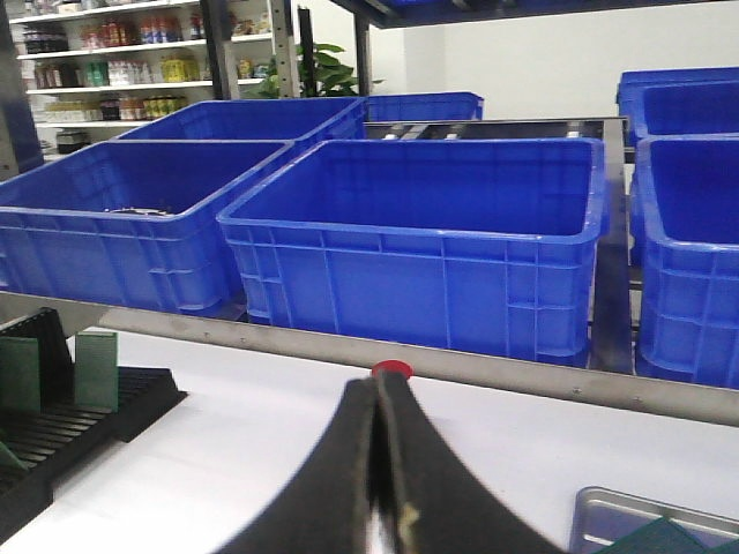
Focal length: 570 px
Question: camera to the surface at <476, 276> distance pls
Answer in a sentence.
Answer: It's about 58.3 centimetres away.

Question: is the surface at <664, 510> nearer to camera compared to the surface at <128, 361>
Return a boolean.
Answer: True

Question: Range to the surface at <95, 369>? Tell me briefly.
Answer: Estimated at 57.3 centimetres.

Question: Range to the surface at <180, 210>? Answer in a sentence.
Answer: The depth is 108.9 centimetres.

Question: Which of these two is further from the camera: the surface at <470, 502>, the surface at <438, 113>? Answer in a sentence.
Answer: The more distant is the surface at <438, 113>.

